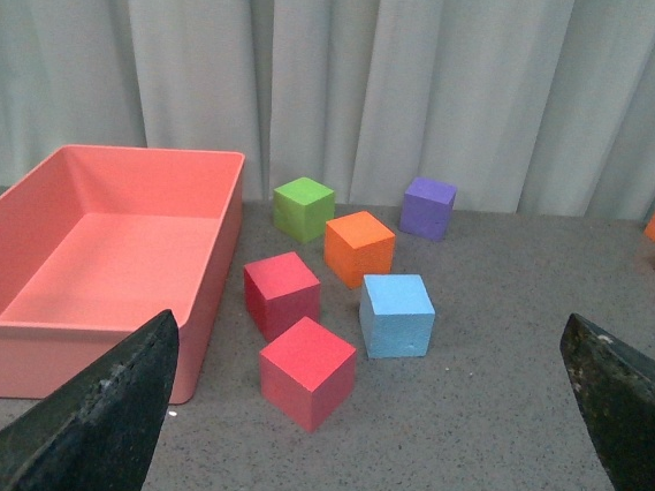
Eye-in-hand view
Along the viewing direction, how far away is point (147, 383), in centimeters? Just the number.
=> 8.3
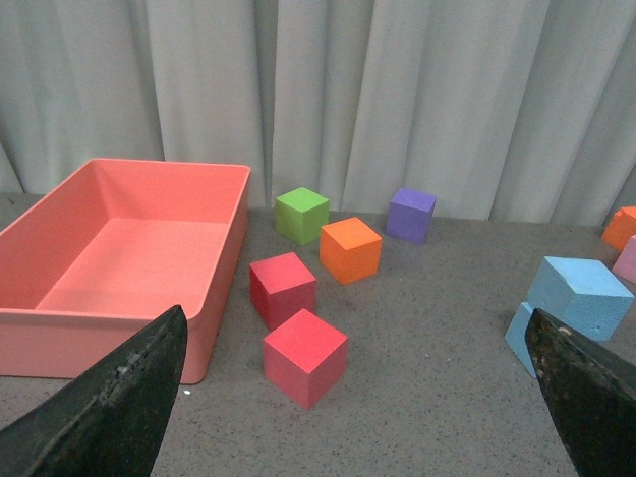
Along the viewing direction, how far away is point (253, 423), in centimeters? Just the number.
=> 37.1
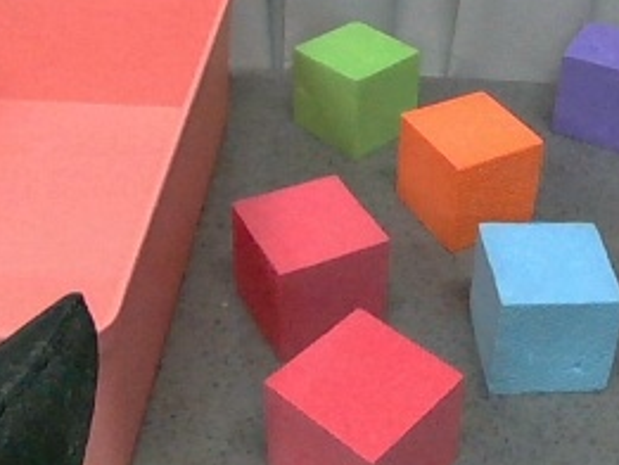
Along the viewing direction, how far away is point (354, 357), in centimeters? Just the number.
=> 40.4
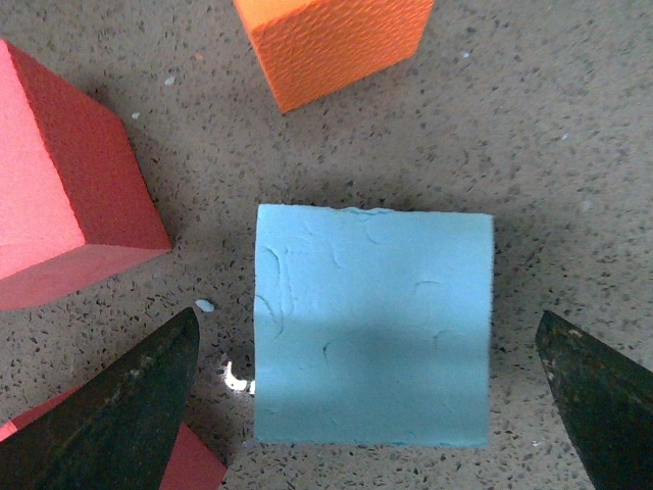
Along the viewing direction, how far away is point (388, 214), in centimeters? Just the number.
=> 9.7
